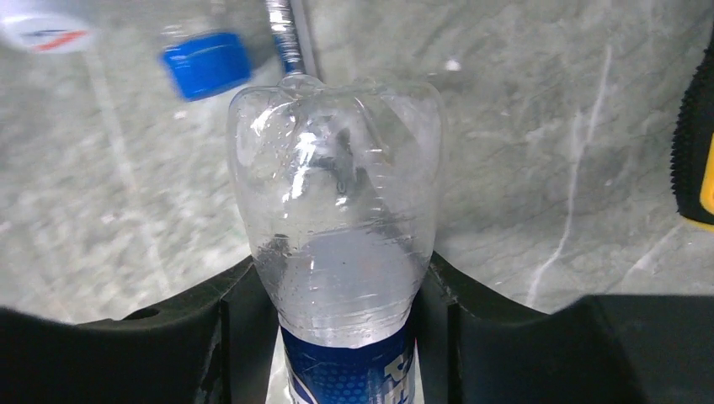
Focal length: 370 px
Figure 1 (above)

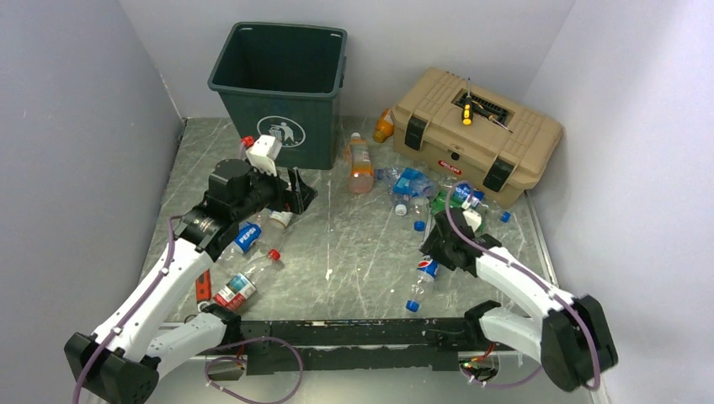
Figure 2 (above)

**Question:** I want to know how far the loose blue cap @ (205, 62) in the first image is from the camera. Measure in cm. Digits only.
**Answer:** 13.1

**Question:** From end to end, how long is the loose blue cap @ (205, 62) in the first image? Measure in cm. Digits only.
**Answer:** 3.0

